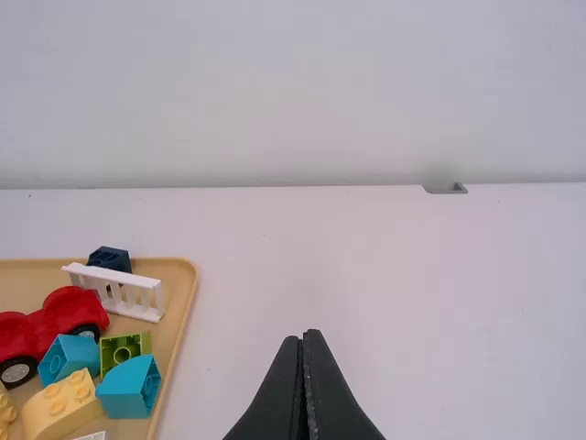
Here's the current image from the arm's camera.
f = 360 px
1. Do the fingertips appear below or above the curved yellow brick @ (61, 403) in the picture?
above
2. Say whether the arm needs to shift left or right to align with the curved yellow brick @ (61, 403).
left
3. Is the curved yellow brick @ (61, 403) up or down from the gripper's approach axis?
down
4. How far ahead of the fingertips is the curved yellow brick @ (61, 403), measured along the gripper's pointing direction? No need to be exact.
4 inches
